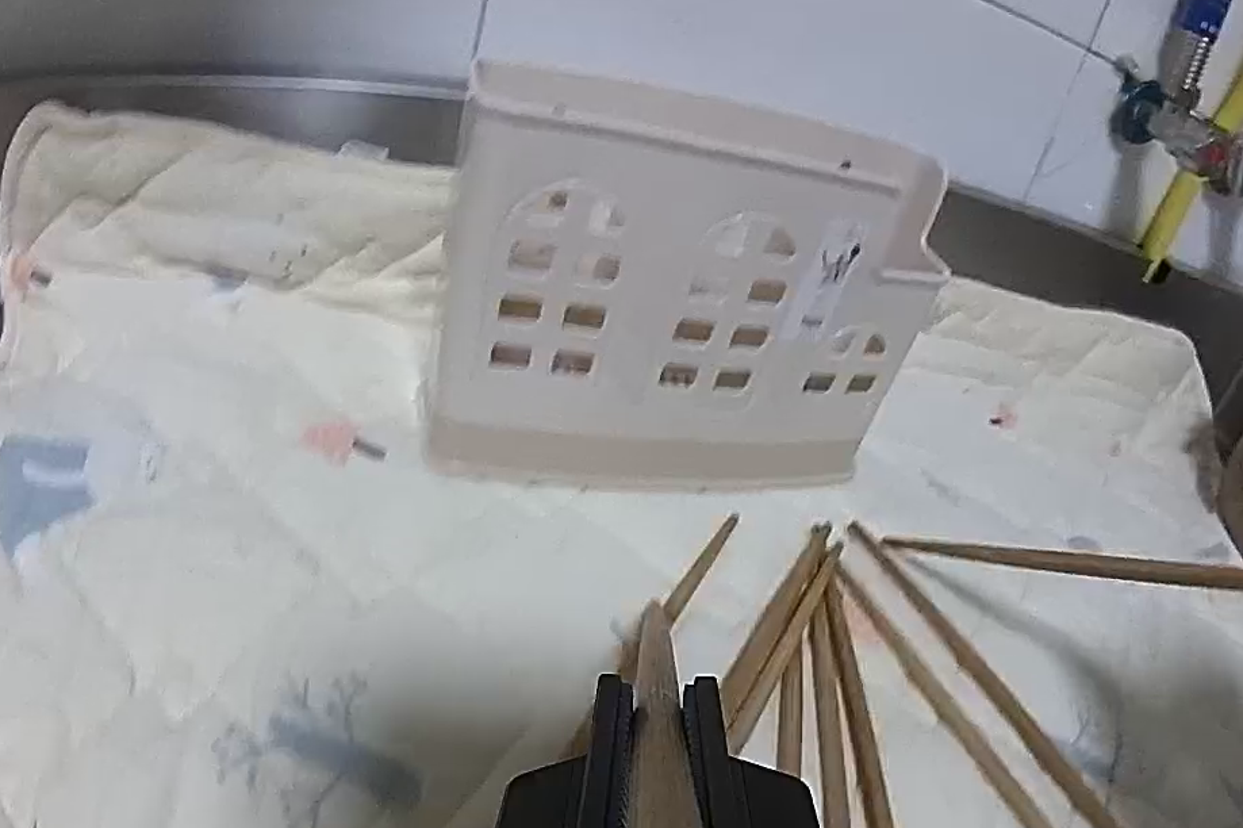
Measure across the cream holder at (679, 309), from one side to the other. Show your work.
True size ≈ 15.6 cm
Edges: (661, 488), (717, 98)
Apparent size = √((717 - 661)² + (488 - 98)²) = 394 px
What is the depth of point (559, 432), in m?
0.309
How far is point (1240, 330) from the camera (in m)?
0.548
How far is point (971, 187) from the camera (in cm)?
43.7
